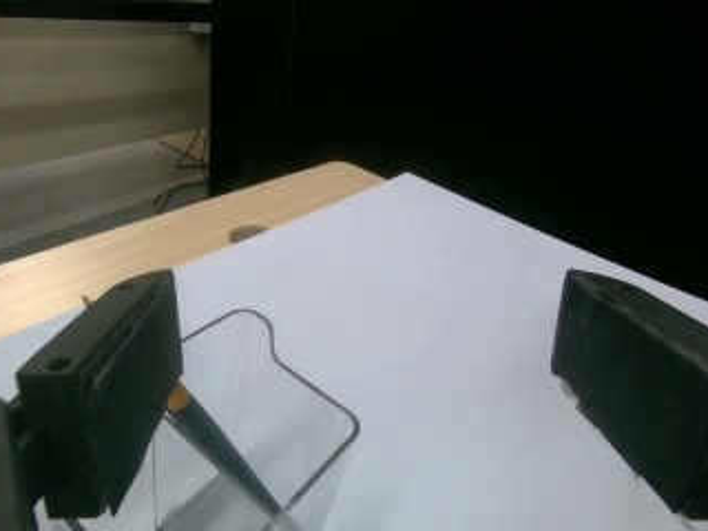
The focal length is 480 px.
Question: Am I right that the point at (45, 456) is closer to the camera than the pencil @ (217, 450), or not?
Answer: Yes.

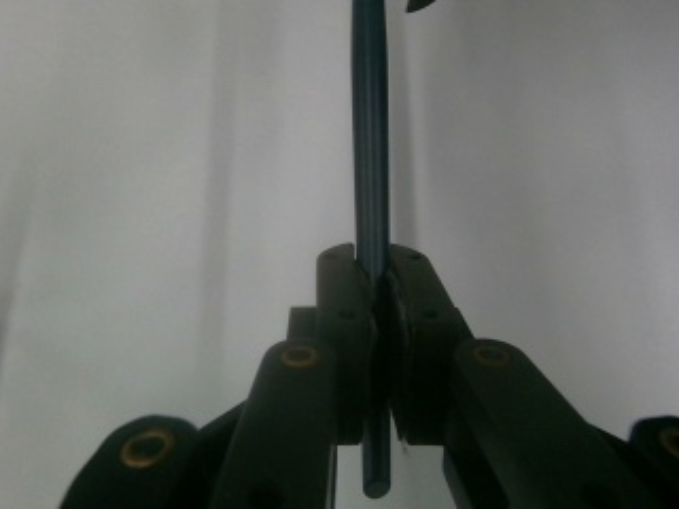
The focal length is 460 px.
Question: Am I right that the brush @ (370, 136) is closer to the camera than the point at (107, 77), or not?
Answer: Yes.

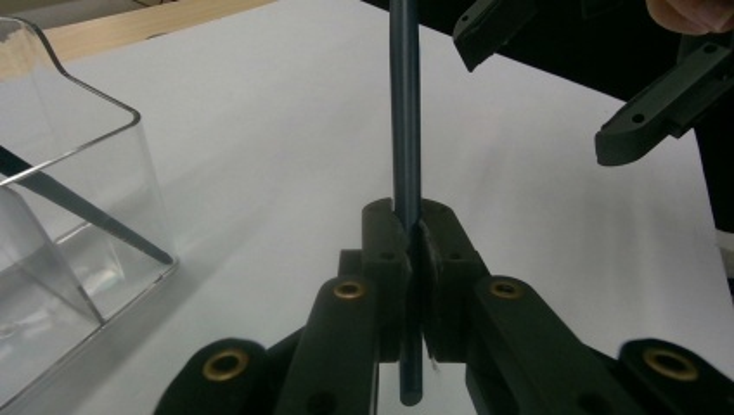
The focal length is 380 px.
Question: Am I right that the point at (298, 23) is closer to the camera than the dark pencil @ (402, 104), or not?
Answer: No.

